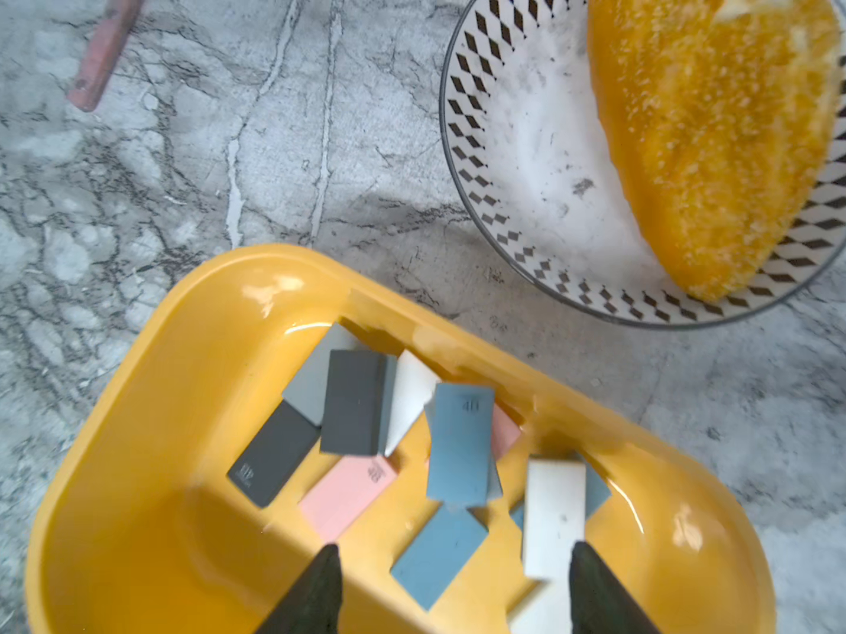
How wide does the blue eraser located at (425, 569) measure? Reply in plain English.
Probably around 2.5 cm.
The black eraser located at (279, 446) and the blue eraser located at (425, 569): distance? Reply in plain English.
9.0 cm or so.
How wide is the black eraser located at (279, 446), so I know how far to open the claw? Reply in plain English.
I'd say 2.6 cm.
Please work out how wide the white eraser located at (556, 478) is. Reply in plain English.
Best guess: 2.5 cm.
